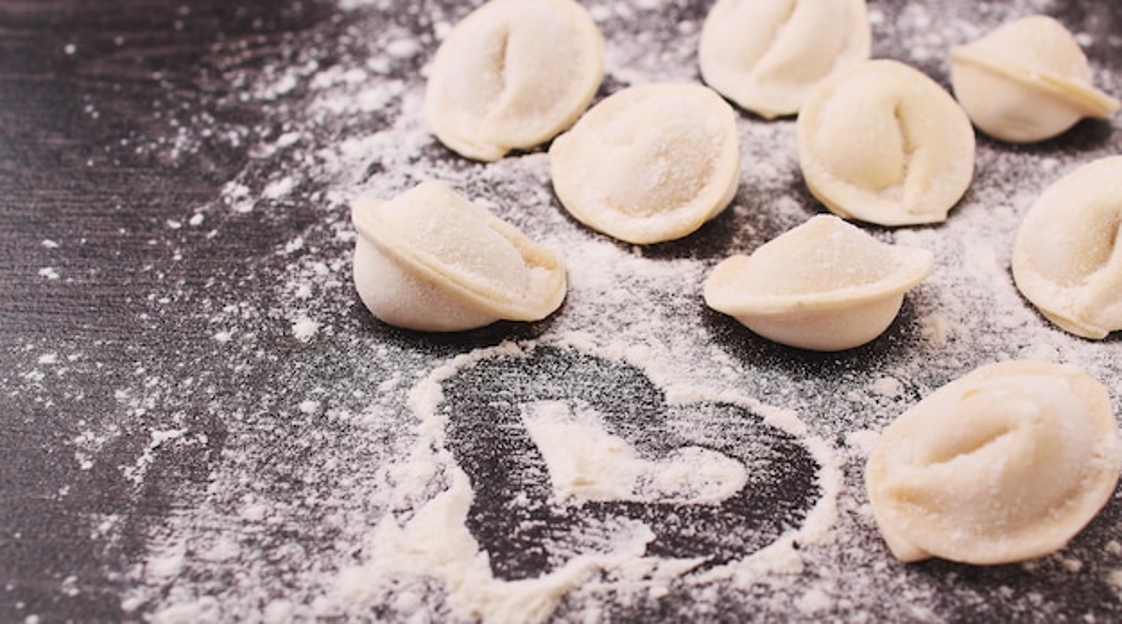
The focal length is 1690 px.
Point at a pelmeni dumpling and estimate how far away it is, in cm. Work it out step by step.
Position in the image: (995, 465)
Edge pixels: (873, 513), (1113, 418)
Span in pixels = sqrt((1113 - 873)**2 + (513 - 418)**2) = 258 px
Real span ~ 4.1 cm
Depth = focal length * real span / span in pixels = 1690 * 4.1 / 258 = 26.9 cm
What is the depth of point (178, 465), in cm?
28.7
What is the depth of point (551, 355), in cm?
30.8
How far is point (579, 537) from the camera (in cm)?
27.8
